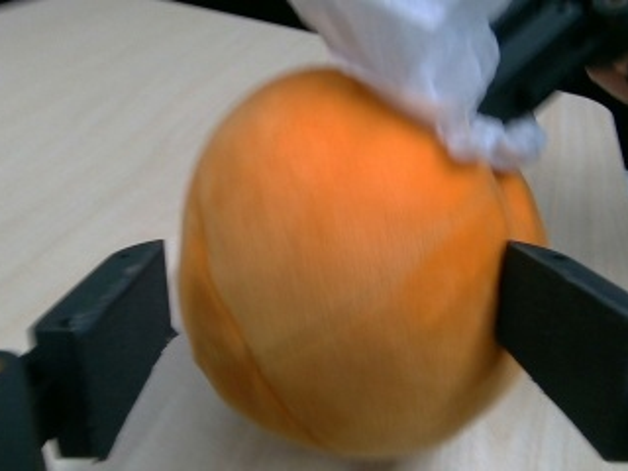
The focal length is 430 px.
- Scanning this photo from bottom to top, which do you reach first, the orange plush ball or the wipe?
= the orange plush ball
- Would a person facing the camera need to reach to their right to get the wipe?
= no
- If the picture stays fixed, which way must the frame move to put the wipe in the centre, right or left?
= right
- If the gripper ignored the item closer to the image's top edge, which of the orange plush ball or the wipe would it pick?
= the orange plush ball
